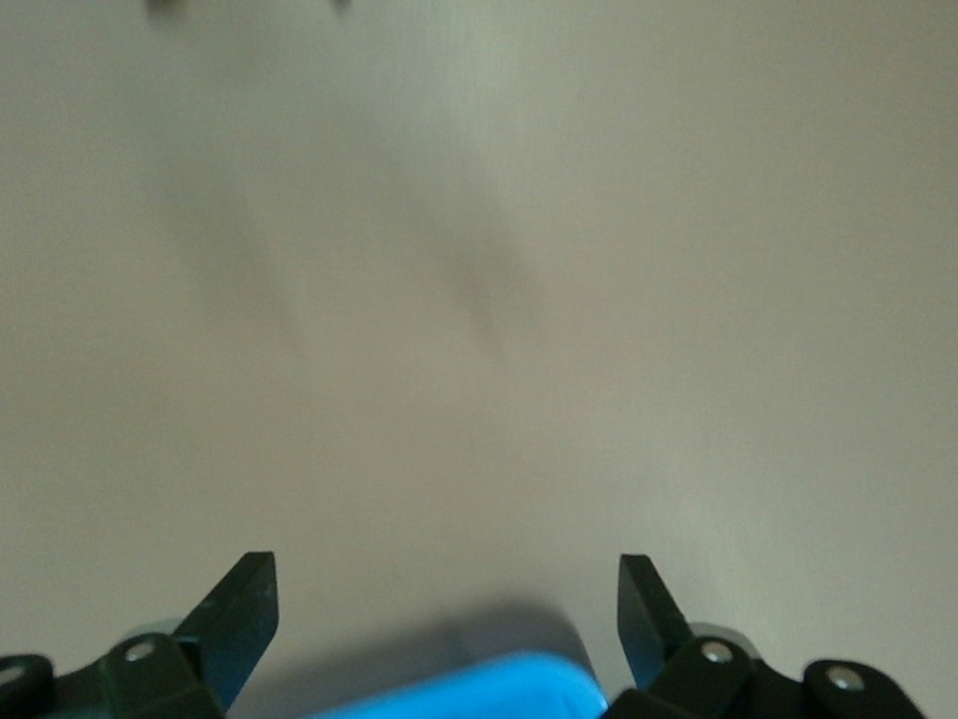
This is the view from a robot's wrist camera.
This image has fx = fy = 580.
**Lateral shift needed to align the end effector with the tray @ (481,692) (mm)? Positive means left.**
-9

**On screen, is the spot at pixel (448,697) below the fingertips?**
yes

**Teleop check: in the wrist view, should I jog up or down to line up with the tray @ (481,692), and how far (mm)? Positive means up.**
-103

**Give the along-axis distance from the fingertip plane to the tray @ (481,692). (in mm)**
102

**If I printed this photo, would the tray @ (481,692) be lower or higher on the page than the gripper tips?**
lower

